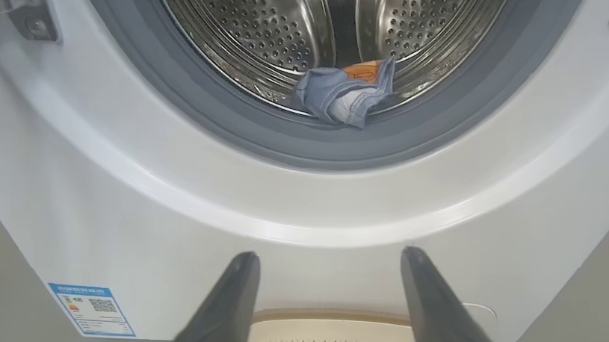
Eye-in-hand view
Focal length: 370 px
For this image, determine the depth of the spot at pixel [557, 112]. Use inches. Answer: 11.2
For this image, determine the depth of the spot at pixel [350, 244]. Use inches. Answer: 14.0
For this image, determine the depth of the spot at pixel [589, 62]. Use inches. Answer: 10.4
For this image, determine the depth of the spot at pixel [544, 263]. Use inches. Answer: 14.2
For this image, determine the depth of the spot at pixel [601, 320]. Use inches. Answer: 21.1
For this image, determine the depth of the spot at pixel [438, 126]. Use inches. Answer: 11.8
